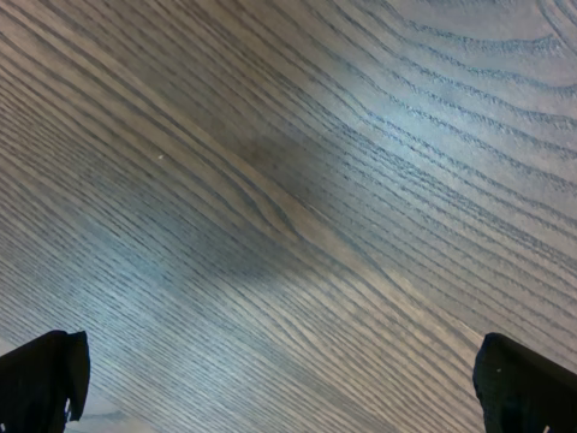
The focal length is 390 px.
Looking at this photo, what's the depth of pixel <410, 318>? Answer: 8.2 inches.
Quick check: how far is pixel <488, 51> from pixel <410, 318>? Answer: 5.2 inches.
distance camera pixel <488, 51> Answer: 6.7 inches.
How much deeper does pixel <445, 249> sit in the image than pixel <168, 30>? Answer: 1.3 inches.
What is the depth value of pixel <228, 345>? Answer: 8.3 inches.
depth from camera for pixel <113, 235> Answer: 7.5 inches.
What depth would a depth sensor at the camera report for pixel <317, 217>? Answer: 7.5 inches.
